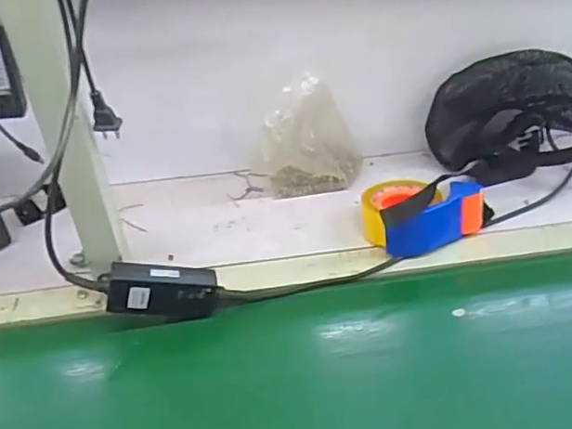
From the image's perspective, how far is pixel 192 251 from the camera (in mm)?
757

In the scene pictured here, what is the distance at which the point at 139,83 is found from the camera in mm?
819

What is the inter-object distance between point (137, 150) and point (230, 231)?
201 mm

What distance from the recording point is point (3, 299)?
70.7 cm

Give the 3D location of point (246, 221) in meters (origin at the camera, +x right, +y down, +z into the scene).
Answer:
(-0.056, 0.010, 0.807)

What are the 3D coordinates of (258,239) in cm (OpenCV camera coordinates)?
(-3.7, 3.4, 77.3)

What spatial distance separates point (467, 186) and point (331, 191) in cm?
20.6

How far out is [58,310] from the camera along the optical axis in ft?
2.218

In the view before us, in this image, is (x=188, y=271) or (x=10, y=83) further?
(x=188, y=271)

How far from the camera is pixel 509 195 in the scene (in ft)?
2.730

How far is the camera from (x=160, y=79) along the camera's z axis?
0.830 metres

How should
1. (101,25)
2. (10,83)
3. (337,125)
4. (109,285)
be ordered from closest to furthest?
(10,83) → (109,285) → (101,25) → (337,125)

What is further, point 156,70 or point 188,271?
point 156,70

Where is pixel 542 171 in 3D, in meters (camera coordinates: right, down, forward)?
(0.405, -0.068, 0.864)

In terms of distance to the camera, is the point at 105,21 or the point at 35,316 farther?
the point at 105,21

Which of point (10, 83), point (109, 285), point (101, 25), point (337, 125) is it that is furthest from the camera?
point (337, 125)

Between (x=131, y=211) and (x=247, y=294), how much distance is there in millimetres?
274

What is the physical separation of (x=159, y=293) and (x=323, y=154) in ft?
1.091

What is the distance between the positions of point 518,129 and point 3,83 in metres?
0.761

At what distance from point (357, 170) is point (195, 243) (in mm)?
273

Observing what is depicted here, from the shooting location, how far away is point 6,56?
1.671 feet

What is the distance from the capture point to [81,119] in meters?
0.557

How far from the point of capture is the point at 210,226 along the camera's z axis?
31.62 inches
